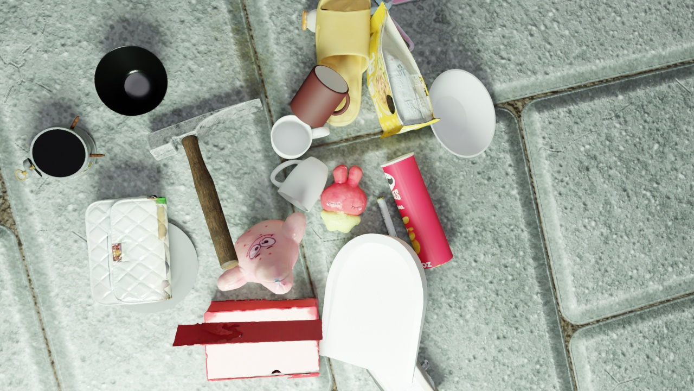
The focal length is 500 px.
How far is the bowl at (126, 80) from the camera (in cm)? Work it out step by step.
Edge pixels: (94, 81), (167, 82)
Physical span across the view ≈ 13.4 cm
Span in the image = √((167 − 94)² + (82 − 81)²) = 73 px
Distance from the camera = focal length × physical span / span in the image = 500 × 13.4 / 73 = 91.8 cm
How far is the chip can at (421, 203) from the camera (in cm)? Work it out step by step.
Edge pixels: (396, 157), (437, 265)
Physical span across the view ≈ 22.7 cm
Span in the image = √((437 − 396)² + (265 − 157)²) = 116 px
Distance from the camera = focal length × physical span / span in the image = 500 × 22.7 / 116 = 97.8 cm
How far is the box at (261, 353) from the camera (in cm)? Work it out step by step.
Edge pixels: (204, 346), (319, 346)
Physical span across the view ≈ 24.0 cm
Span in the image = 319 − 204 = 115 px
Distance from the camera = focal length × physical span / span in the image = 500 × 24.0 / 115 = 104.3 cm
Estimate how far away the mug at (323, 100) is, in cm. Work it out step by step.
Edge pixels: (339, 73), (306, 123)
Physical span across the view ≈ 10.7 cm
Span in the image = √((339 − 306)² + (123 − 73)²) = 60 px
Distance from the camera = focal length × physical span / span in the image = 500 × 10.7 / 60 = 89.2 cm
